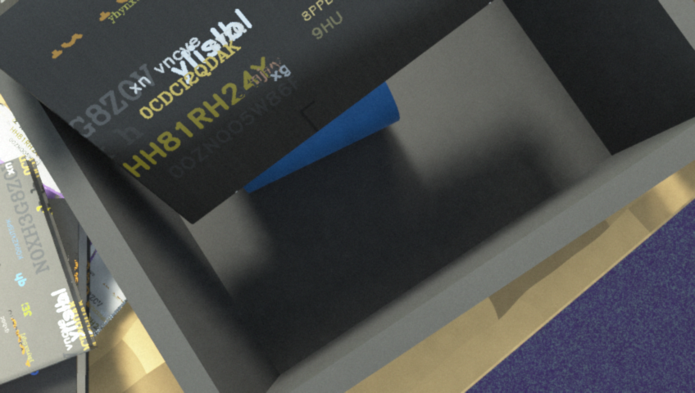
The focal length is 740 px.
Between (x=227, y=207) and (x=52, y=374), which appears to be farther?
(x=227, y=207)

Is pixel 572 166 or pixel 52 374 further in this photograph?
pixel 572 166

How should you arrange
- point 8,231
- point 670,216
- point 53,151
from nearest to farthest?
1. point 53,151
2. point 8,231
3. point 670,216

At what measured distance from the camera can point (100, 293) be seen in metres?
0.504

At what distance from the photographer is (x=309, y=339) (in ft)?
1.657

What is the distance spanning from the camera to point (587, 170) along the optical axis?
0.513 m

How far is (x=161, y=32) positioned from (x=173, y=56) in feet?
0.043

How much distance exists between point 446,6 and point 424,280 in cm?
19.7

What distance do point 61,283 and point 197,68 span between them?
0.185 meters

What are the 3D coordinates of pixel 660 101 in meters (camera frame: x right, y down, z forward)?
(0.172, -0.052, 0.409)

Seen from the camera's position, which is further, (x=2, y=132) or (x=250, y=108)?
(x=2, y=132)

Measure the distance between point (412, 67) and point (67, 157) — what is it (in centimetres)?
25.8

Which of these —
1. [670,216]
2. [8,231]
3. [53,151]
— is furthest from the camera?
[670,216]

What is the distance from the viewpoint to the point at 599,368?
127.3 cm

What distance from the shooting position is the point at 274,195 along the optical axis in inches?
20.29

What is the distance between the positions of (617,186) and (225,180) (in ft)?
0.646

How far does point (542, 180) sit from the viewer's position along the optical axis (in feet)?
1.682

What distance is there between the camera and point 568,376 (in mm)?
1273

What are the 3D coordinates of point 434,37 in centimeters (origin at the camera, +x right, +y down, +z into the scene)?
(4.5, -8.3, 38.6)

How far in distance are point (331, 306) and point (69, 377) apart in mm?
172

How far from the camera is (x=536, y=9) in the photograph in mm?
483

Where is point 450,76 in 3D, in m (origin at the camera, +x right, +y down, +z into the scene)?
(0.072, -0.084, 0.521)

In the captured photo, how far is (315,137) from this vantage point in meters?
0.449
